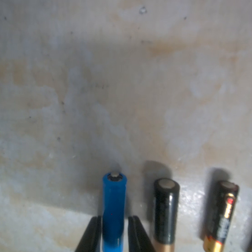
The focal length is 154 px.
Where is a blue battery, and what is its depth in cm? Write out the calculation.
Location: (114, 198)
Opposite edges: (102, 215), (124, 215)
Apparent span = 124 - 102 = 22 px
Real span ~ 1.3 cm
Depth = focal length * real span / apparent span = 154 * 1.3 / 22 = 9.1 cm
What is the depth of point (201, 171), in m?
0.088
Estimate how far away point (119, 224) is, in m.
0.089
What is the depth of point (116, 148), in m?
0.090
